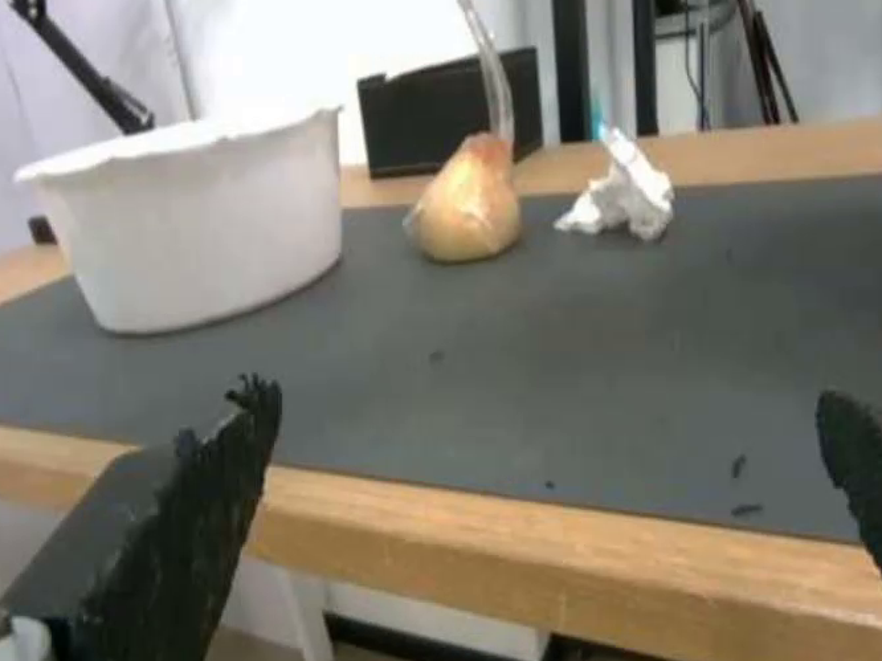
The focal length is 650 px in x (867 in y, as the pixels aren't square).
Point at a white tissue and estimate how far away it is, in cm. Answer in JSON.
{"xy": [636, 194], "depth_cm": 44.2}
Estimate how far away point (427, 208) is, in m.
0.479
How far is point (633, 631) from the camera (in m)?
0.212
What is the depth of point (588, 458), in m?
0.260
